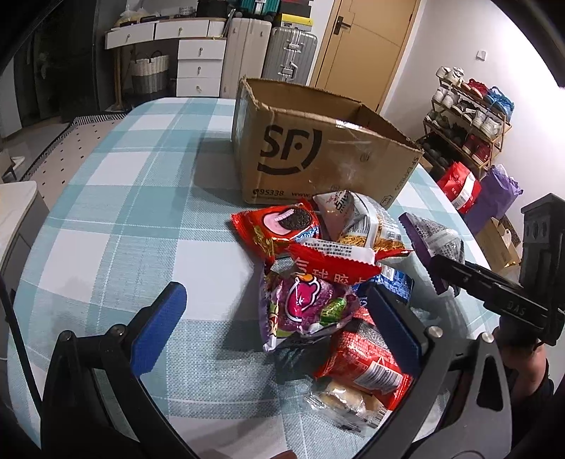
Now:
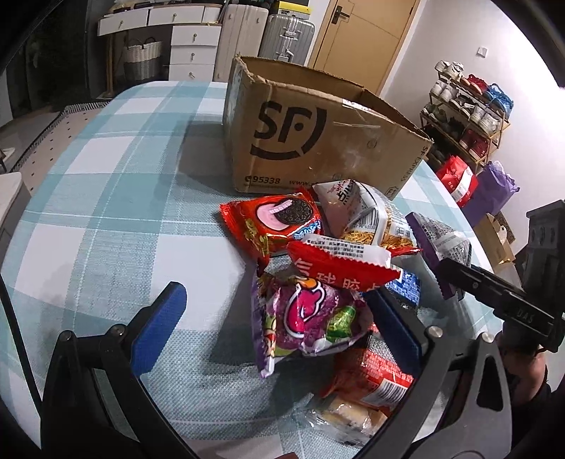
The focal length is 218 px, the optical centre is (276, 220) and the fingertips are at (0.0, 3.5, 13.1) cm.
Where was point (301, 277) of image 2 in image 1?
[300, 273]
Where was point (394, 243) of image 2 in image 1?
[386, 246]
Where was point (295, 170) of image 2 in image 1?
[296, 183]
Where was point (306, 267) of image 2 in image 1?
[304, 265]
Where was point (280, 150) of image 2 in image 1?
[282, 166]
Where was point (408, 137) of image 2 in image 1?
[398, 149]
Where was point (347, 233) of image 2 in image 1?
[342, 237]
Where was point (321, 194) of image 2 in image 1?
[321, 203]
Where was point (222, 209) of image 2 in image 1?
[233, 218]
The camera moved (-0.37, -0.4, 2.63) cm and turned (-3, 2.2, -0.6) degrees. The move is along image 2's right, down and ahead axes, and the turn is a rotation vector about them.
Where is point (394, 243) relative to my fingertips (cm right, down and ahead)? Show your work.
Same point in image 1: (386, 246)
Lens distortion: too large to triangulate
Depth by eye ~ 16.1 cm
Right of the camera ~ 9.8 cm
Down from the camera ~ 1.9 cm
From the fingertips = (right, down, depth) - fingertips = (9.8, 1.9, 16.1) - (0.0, 3.5, 13.1) = (9.8, -1.6, 3.0) cm
Between the fingers? no
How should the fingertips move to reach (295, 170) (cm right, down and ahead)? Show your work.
Same point in image 1: (296, 183)
Lens distortion: small
With the camera's turn undone = (296, 183) rotated by (3, -2.2, 0.6) degrees = (288, 171)
Parallax in x = 288 - 295 = -7 px, too small to triangulate
Depth by eye ~ 18.2 cm
Right of the camera = (x - centre x) * depth / focal length = (295 - 276) * 18.2 / 218 = 1.6 cm
Down from the camera = (y - centre y) * depth / focal length = (170 - 220) * 18.2 / 218 = -4.2 cm
From the fingertips = (right, down, depth) - fingertips = (1.6, -4.2, 18.2) - (0.0, 3.5, 13.1) = (1.6, -7.7, 5.1) cm
Between the fingers? no
